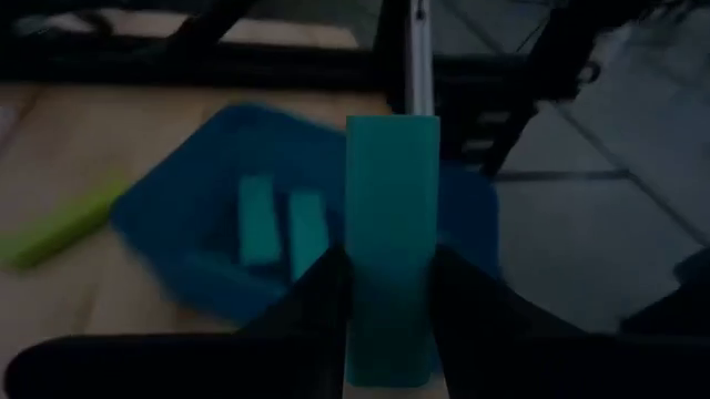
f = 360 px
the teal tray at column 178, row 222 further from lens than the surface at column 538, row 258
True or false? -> false
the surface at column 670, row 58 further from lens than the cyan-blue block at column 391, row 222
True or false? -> true
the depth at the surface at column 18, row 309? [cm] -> 19.4 cm
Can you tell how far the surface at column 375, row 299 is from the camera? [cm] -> 9.1 cm
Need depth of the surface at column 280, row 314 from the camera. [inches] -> 2.6 in
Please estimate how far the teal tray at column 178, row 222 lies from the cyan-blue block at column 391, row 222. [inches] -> 6.1 in
